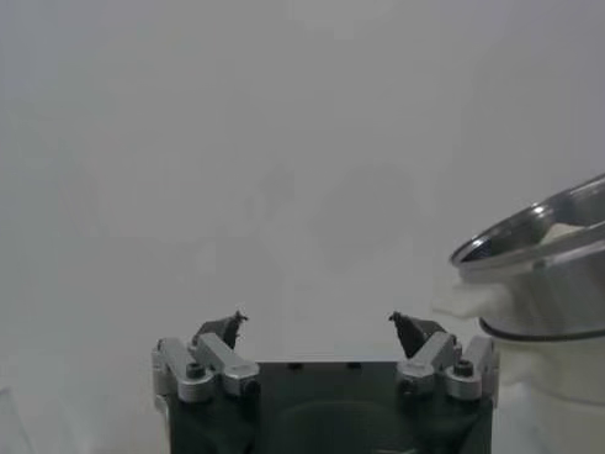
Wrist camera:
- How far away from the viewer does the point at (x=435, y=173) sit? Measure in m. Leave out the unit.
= 0.690
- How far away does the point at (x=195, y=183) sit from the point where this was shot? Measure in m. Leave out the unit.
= 0.650
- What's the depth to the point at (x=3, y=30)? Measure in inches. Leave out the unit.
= 24.2
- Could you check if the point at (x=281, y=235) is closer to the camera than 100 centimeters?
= Yes.
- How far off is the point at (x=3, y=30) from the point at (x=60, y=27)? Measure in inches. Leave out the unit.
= 3.4
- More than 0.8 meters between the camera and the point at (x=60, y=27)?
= No.
